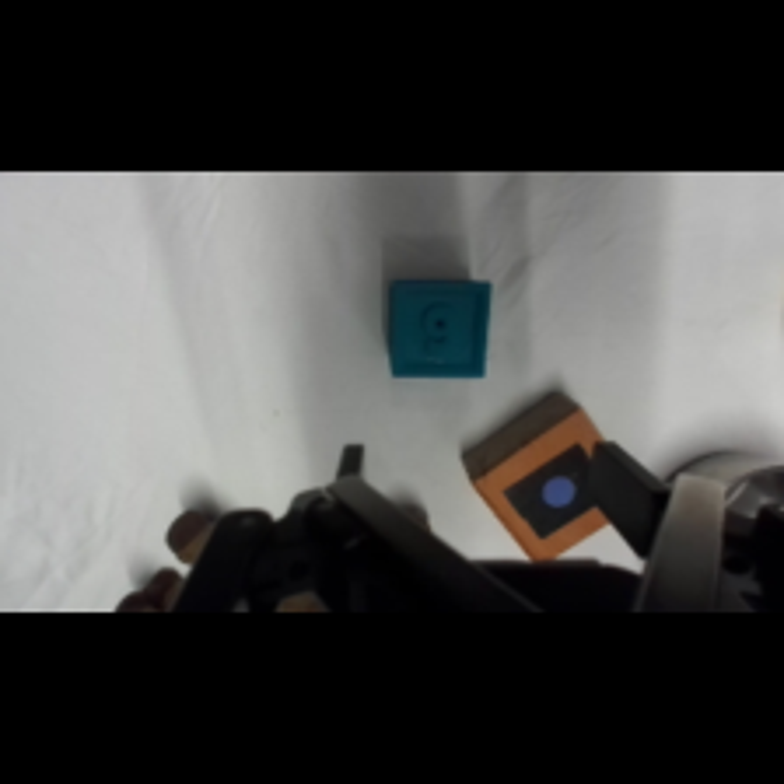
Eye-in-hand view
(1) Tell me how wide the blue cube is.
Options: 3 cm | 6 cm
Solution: 6 cm
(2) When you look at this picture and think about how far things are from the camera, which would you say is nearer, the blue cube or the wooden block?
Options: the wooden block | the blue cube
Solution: the blue cube
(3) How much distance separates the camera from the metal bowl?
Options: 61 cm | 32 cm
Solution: 32 cm
